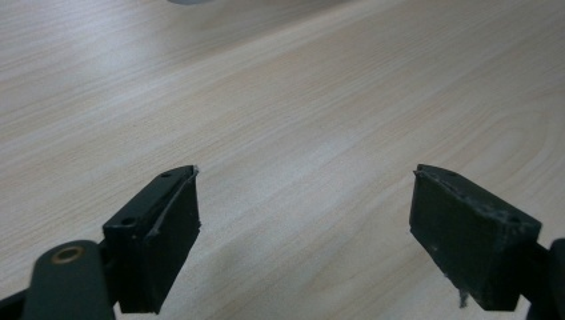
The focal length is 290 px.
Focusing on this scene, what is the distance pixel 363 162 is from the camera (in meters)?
0.153

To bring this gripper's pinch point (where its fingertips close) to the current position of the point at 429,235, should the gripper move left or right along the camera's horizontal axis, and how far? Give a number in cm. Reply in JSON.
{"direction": "right", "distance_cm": 3.4}

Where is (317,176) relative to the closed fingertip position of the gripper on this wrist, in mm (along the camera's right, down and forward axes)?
(8, 1, 33)

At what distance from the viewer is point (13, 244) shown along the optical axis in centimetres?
12.1

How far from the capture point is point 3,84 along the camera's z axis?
16.5cm

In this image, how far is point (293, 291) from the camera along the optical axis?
0.388 feet

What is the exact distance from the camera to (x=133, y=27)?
19.9 centimetres

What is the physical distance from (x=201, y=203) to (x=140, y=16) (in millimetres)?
155

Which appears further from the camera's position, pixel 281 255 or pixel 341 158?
pixel 341 158

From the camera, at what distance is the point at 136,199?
74 mm

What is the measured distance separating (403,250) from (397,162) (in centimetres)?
4.7

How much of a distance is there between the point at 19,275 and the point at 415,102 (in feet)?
0.699

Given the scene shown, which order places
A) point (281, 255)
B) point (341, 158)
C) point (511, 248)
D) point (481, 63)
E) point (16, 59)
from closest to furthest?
point (511, 248) < point (281, 255) < point (341, 158) < point (16, 59) < point (481, 63)

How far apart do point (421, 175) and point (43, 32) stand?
24.3 centimetres

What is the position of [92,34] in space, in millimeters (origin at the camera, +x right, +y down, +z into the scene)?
(-128, -85, 193)

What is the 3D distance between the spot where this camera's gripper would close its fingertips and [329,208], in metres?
0.032

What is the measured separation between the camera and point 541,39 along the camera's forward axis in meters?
0.221

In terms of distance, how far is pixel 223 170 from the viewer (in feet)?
0.477

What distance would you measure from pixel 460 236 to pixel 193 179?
77mm

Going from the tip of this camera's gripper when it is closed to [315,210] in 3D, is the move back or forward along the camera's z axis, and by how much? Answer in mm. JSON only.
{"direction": "forward", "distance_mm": 24}

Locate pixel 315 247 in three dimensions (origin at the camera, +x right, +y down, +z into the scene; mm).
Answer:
(14, 39, 128)

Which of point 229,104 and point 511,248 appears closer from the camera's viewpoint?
point 511,248

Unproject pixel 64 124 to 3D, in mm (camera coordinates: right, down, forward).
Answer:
(-117, -19, 154)

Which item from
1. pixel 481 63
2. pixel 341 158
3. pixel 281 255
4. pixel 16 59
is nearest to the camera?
pixel 281 255

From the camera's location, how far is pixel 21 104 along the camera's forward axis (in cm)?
15.9

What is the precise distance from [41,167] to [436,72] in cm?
23.6
